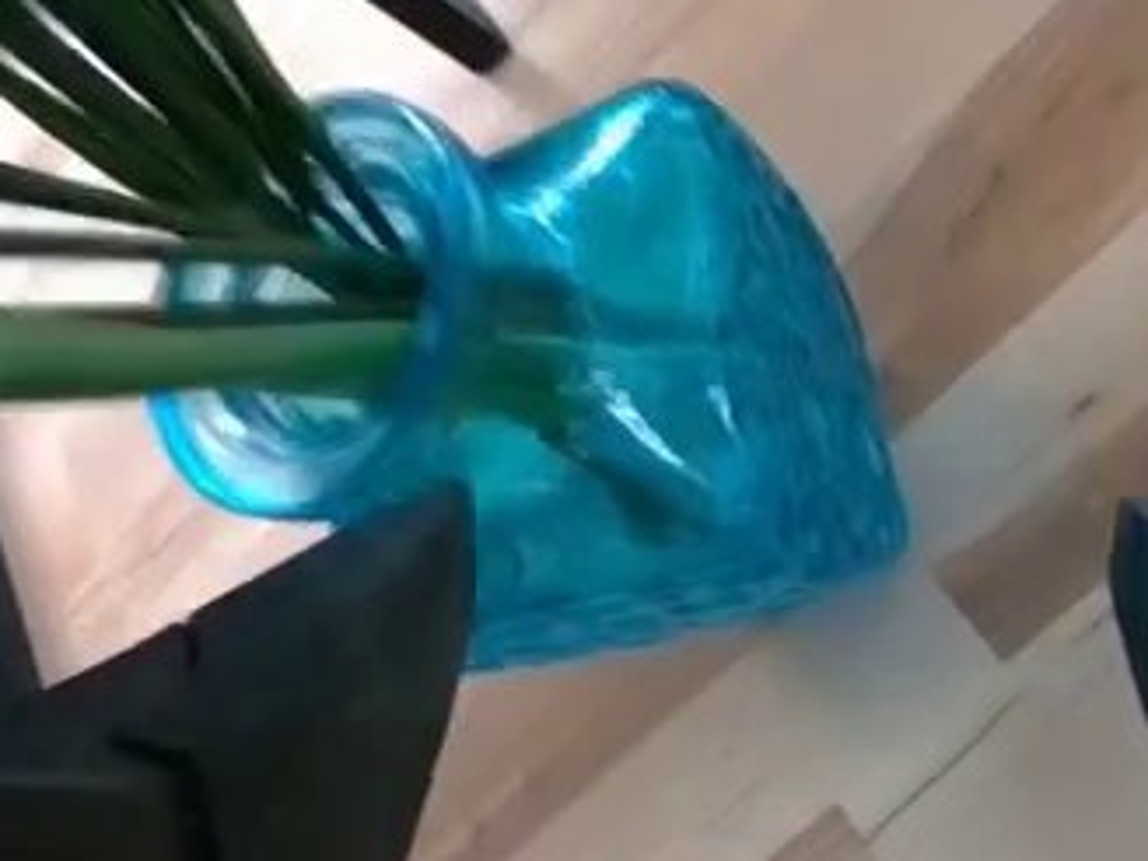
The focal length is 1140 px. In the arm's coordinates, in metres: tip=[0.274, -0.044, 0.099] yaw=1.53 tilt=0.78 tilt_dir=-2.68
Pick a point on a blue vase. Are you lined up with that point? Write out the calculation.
Blue vase: pixel (705, 502)
Going straight down, the gripper lands at: (1017, 625)
Gap right in the picture: about -0.023 m
Gap up in the picture: about 0.011 m
Picture right, in the arm's axes = (cos(yaw), sin(yaw)) = (cos(1.53), sin(1.53)) = (0.041, 0.999)
Picture up, in the arm's axes = (-sin(yaw), cos(yaw)) = (-0.999, 0.041)
Move = gap right * picture right + gap up * picture up = -0.023 * (0.041, 0.999) + 0.011 * (-0.999, 0.041) = (-0.012, -0.023) m
New position = tip + move = (0.274, -0.044) + (-0.012, -0.023) = (0.262, -0.067) m
Distance to move = sqrt((-0.012)^2 + (-0.023)^2) = 0.026 m
Lined up (within 0.02 m)? 0.026 >= 0.02, so no
